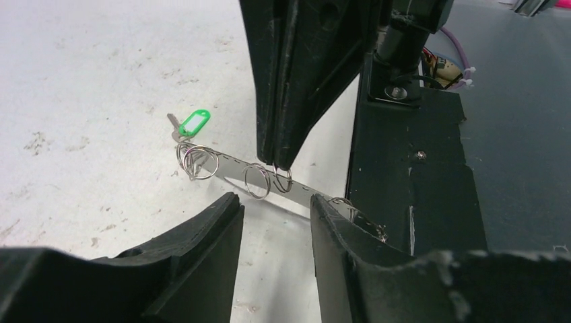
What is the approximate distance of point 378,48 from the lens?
0.421 metres

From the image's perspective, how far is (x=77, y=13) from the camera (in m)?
0.514

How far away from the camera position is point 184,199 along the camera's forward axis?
0.955 ft

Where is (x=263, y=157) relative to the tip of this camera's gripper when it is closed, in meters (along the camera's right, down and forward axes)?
(-0.006, -0.021, 0.009)

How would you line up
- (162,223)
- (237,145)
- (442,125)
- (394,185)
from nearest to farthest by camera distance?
1. (162,223)
2. (394,185)
3. (237,145)
4. (442,125)

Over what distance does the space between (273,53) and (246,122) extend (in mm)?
235

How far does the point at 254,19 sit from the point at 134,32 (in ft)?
1.499

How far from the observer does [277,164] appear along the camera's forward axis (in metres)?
0.158

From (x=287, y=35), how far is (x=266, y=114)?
3.8 cm

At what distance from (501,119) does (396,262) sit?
1.373 ft

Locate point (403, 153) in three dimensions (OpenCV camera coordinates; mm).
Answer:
(139, -13, 338)

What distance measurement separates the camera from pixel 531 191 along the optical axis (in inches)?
12.24

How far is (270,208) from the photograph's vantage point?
28.8 centimetres

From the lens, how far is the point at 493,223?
0.286m

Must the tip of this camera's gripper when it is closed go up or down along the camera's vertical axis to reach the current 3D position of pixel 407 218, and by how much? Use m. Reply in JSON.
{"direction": "down", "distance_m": 0.036}

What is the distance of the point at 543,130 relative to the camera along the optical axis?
0.370 meters

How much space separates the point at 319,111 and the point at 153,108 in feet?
0.929

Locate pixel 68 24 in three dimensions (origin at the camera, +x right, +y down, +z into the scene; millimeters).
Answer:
(-367, -239, 490)

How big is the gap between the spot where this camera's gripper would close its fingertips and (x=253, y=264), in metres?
0.128

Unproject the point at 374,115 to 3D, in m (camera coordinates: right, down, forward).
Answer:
(0.117, -0.064, 0.375)

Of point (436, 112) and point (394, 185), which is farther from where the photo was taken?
point (436, 112)

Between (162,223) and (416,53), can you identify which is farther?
(416,53)

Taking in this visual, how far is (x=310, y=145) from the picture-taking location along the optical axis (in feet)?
1.119

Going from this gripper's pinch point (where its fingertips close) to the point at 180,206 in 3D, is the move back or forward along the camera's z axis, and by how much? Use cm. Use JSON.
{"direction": "forward", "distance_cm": 13.7}

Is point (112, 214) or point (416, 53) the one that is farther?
point (416, 53)

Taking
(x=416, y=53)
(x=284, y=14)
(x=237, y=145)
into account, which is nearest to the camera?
(x=284, y=14)

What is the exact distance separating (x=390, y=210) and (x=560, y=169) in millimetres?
220
